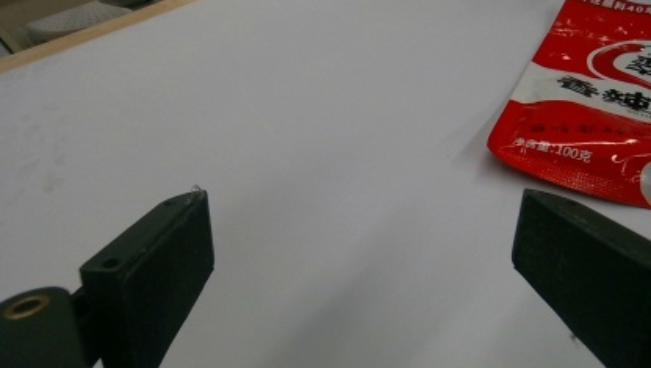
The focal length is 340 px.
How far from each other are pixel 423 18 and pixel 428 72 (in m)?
0.089

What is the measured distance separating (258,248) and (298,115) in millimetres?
106

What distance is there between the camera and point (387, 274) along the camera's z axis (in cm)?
16.3

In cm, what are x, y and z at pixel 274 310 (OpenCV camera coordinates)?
(-2.3, 5.8, 15.6)

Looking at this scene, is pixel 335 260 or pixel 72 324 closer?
pixel 72 324

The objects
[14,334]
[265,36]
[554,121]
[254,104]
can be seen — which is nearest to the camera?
[14,334]

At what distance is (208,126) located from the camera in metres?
0.241

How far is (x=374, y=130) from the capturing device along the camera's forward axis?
8.89 inches

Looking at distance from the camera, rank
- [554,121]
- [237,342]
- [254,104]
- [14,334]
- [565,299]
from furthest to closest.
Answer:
[254,104] > [554,121] > [237,342] > [565,299] > [14,334]

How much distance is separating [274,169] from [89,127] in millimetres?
152

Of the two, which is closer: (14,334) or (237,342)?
(14,334)

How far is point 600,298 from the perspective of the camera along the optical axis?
6.9 centimetres

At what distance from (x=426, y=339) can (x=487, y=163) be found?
0.364 ft

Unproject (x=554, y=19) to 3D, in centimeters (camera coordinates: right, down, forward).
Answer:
(20.3, -14.6, 29.8)

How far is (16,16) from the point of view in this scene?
1.043 m

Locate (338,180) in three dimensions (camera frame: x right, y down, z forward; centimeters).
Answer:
(0.8, -0.2, 20.1)

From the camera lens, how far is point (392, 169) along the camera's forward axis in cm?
20.3

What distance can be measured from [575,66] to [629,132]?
0.330 feet

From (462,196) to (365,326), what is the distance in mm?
90

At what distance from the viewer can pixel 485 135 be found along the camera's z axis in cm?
21.6

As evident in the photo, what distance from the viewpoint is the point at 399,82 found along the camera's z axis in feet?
0.843

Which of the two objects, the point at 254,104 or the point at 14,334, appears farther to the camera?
the point at 254,104

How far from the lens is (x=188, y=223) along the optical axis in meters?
0.081
